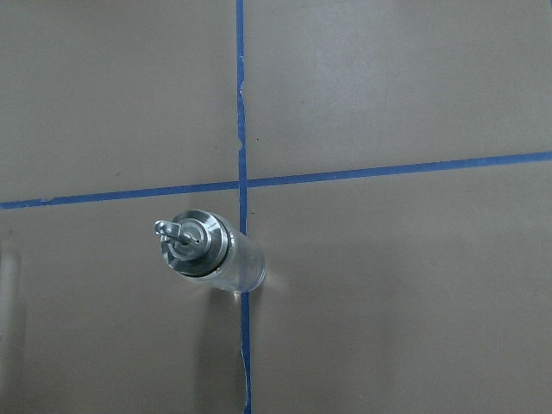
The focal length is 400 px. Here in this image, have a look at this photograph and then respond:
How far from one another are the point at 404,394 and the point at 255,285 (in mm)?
193

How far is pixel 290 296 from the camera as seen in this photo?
17.85 inches

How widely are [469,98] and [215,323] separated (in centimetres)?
40.3

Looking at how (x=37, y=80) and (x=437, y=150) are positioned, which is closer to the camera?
(x=437, y=150)

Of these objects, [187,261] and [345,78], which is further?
[345,78]

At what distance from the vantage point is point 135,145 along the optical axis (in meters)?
0.528

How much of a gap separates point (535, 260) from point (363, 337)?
202mm

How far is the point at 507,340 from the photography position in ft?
1.352

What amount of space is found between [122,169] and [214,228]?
268 mm

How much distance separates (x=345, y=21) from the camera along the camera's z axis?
1.735 ft

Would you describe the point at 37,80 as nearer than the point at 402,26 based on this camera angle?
No

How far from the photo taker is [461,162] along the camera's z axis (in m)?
0.463

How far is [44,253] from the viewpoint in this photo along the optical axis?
0.509 metres

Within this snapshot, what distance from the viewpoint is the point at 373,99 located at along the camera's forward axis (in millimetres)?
497

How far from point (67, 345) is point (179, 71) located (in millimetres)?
377

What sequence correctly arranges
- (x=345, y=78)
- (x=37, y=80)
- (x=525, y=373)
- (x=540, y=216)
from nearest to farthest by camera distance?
(x=525, y=373), (x=540, y=216), (x=345, y=78), (x=37, y=80)

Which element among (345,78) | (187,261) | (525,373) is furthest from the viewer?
(345,78)

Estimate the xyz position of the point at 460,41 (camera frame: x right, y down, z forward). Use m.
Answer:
(0.230, -0.206, 0.499)

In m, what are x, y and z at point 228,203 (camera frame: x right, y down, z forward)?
(-0.060, -0.003, 0.491)

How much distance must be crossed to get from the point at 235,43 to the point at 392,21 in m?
0.210

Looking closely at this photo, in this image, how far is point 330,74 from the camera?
1.684 feet

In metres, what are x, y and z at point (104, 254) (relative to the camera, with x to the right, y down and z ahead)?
(-0.214, 0.061, 0.497)

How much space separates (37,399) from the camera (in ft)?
1.526
